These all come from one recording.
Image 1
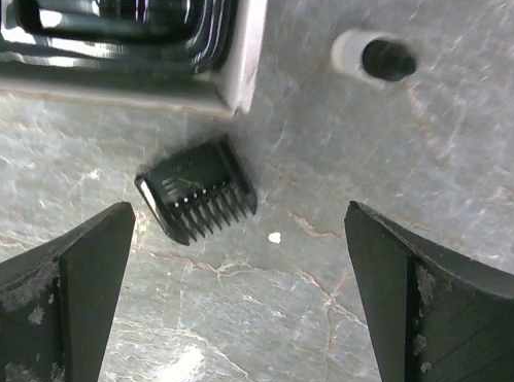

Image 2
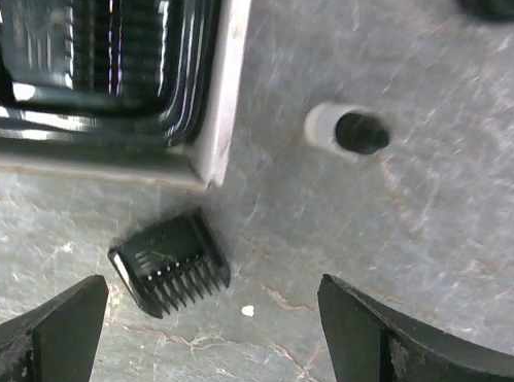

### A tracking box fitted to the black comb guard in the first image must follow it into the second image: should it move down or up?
Down.

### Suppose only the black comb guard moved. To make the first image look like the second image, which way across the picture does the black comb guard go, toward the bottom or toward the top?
Toward the bottom.

